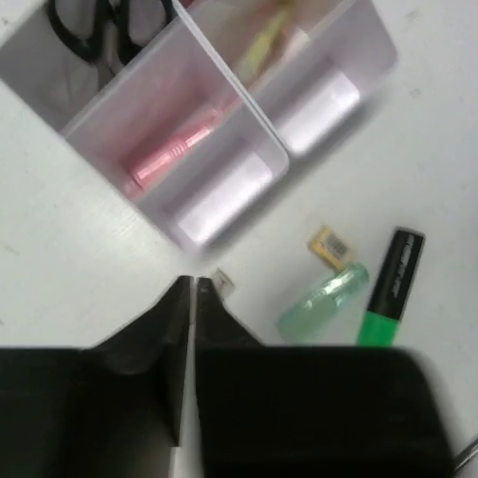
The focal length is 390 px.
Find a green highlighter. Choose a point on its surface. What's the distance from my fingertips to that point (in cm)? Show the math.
Where the fingertips would meet: at (194, 286), depth ≈ 14.9 cm
Green highlighter: at (391, 289), depth ≈ 30.7 cm
Forward = object depth − fingertip depth = 30.7 − 14.9 = 15.8 cm
Right of the fingertips ≈ 15.0 cm
Down from the fingertips ≈ 2.0 cm
Total distance = √(forward² + right² + down²) = √(15.8² + 15.0² + 2.0²) = 21.9 cm
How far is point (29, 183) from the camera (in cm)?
33.5
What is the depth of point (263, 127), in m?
0.242
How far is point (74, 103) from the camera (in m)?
0.277
